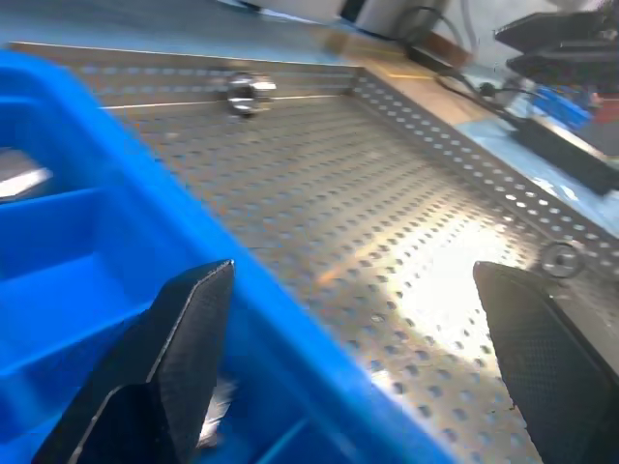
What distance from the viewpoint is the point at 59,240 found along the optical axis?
144 mm

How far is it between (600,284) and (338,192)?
0.980ft

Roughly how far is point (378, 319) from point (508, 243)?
0.735 ft

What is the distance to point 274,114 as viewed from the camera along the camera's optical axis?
0.37 metres

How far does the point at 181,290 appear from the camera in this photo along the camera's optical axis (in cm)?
7.8

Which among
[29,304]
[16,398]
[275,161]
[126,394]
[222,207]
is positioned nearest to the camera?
[126,394]

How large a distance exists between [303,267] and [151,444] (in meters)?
0.16

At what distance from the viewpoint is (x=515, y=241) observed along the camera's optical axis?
0.38 meters

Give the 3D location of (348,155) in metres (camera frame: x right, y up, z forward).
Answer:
(0.037, 0.076, 0.368)

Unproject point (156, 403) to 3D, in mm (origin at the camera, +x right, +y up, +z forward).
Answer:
(-25, -28, 61)

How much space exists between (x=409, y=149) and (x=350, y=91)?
0.410 ft

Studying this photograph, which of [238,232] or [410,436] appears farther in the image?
[238,232]

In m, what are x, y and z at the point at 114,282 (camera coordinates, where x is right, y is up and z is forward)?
(-0.082, -0.021, 0.157)

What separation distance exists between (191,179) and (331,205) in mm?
102

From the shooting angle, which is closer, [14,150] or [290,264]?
[14,150]

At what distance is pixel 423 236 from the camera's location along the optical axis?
0.31 m

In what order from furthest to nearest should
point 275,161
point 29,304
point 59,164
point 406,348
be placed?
point 275,161 → point 406,348 → point 59,164 → point 29,304

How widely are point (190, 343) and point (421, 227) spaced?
0.27m

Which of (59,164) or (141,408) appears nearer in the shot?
(141,408)

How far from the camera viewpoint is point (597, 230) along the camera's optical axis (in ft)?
1.35

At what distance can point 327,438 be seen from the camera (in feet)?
0.36

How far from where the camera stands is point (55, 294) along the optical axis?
0.14 m

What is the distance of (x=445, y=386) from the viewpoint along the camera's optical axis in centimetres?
19.6
